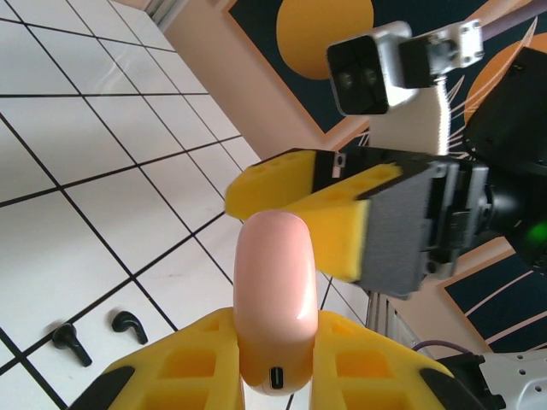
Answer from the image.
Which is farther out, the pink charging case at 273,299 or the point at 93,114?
The point at 93,114
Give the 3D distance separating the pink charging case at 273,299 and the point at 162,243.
About 29.2 cm
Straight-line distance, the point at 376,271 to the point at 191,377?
About 8.9 cm
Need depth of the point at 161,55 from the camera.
About 57.9 cm
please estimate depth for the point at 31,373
About 20.5 cm
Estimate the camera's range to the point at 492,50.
About 54.3 cm
